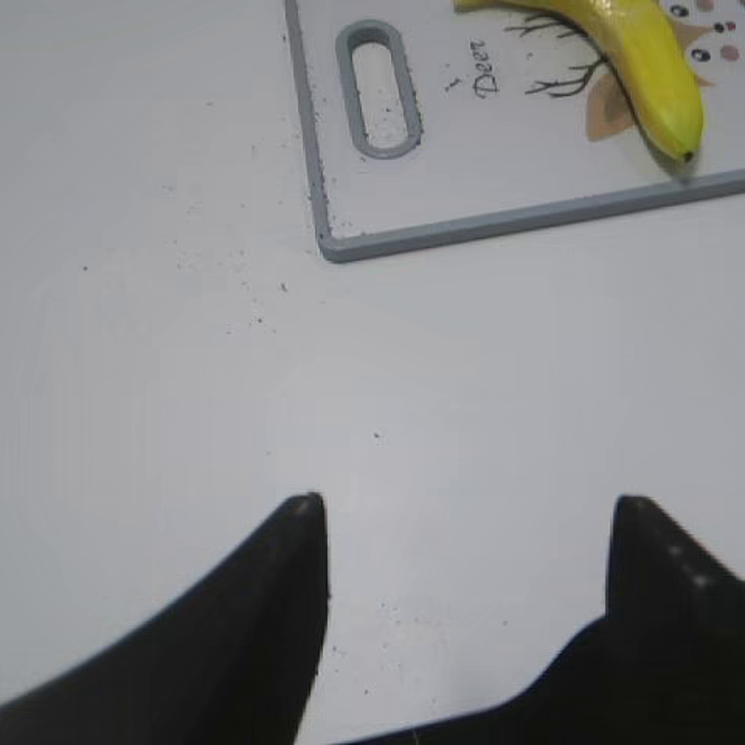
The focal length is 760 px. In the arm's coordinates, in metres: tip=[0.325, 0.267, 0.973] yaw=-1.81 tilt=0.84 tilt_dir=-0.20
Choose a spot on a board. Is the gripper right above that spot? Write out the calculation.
Board: pixel (509, 117)
Spot straight below the gripper: (480, 671)
Offset right in the image ≈ 0.019 m
Offset up in the image ≈ 0.286 m
Image right, in the arm's axes = (cos(yaw), sin(yaw)) = (cos(-1.81), sin(-1.81)) = (-0.237, -0.972)
Image up, in the arm's axes = (-sin(yaw), cos(yaw)) = (0.972, -0.237)
Move = offset right × image right + offset up × image up = 0.019 × (-0.237, -0.972) + 0.286 × (0.972, -0.237) = (0.273, -0.086) m
Goal = tip + move = (0.325, 0.267) + (0.273, -0.086) = (0.598, 0.181) m
Distance to move = √(0.273² + (-0.086)²) = 0.286 m
Lined up (within 0.02 m)? 0.286 ≥ 0.02, so no
